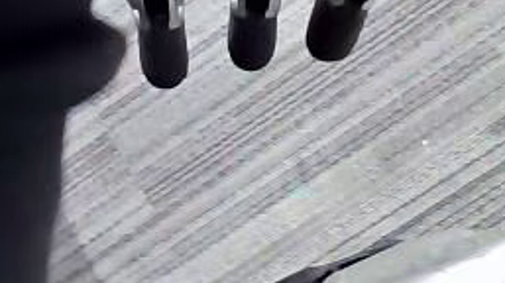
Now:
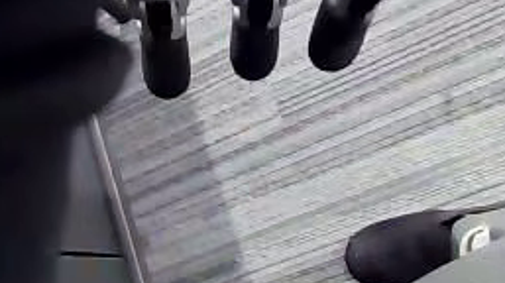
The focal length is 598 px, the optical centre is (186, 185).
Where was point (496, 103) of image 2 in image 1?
[341, 158]
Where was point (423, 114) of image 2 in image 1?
[280, 179]
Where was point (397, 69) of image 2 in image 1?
[249, 141]
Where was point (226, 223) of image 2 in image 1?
out of view
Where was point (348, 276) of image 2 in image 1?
out of view
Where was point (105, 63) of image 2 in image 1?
on the gripper
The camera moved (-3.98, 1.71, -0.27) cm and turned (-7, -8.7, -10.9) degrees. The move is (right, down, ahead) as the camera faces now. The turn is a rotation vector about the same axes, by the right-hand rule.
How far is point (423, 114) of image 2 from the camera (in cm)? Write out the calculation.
In image 1: (280, 179)
Lens distortion: small
With the camera's turn undone = (280, 179) rotated by (7, 8.7, 10.9) degrees = (383, 132)
Parallax in x = 383 - 423 = -40 px
Pixels from centre = 383 - 186 = 197 px
Depth = (focal length * move right - pixels from centre * move ahead) / parallax = (598 * (-3.98) - 197 * (-0.27)) / (-40) = (-2380.04 - (-53.19)) / (-40) = -2326.85 / (-40) = 58.2 cm
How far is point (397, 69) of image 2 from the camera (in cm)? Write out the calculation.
In image 1: (249, 141)
Lens distortion: small
With the camera's turn undone = (249, 141) rotated by (7, 8.7, 10.9) degrees = (359, 87)
Parallax in x = 359 - 397 = -38 px
Pixels from centre = 359 - 186 = 173 px
Depth = (focal length * move right - pixels from centre * move ahead) / parallax = (598 * (-3.98) - 173 * (-0.27)) / (-38) = (-2380.04 - (-46.71)) / (-38) = -2333.33 / (-38) = 61.4 cm
